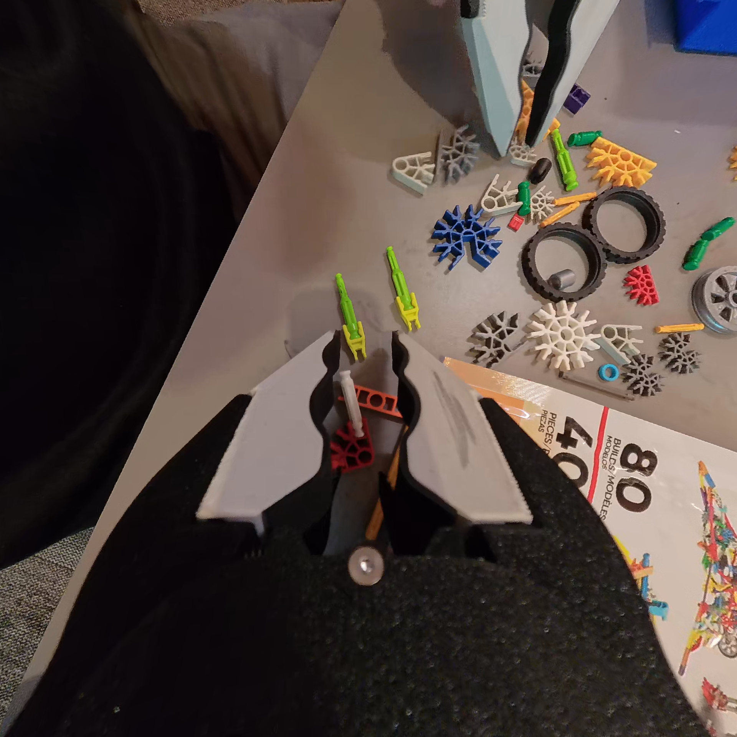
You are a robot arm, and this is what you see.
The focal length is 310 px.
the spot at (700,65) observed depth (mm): 197
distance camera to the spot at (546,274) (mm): 175
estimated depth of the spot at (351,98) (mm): 183
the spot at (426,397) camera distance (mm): 95
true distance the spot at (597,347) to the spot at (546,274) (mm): 48
